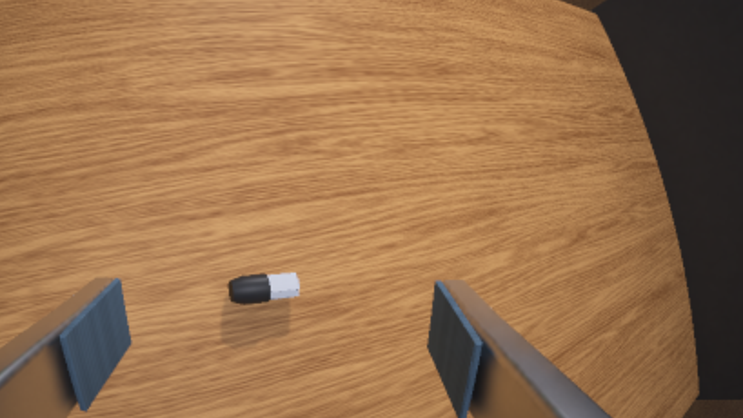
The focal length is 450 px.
### Between the spot at pixel (453, 222) and the plug, which sits closer to the tool tip?
The plug.

### Should the hand be moved left or right to match up with the spot at pixel (376, 393)?
Right.

### How much do I need to move up or down, in my own frame, to center the gripper on the spot at pixel (376, 393)?
Down by 9.3 centimeters.

### what's the forward distance to the spot at pixel (376, 393) from the fingertips along the approach axis
8.6 centimeters.

